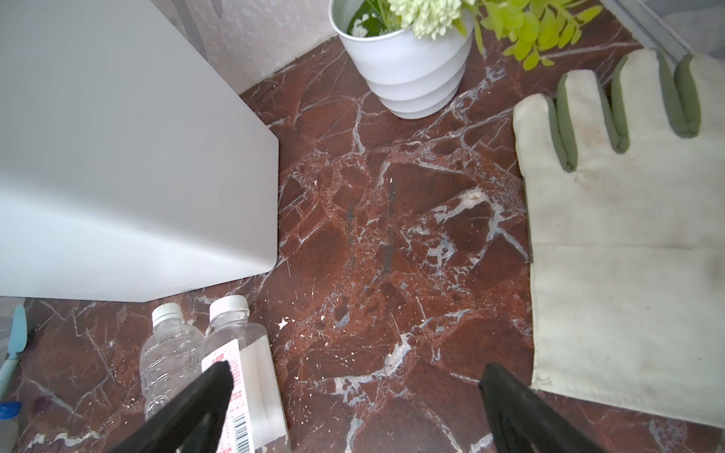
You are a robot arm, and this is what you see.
> Suppose the image were accidentally flipped horizontally. Would the white cap at [232, 302] then show up to the right or left of the white glove?
Right.
> Name the side of the white glove where the white cap at [232, 302] isn't, right or left.
Right.
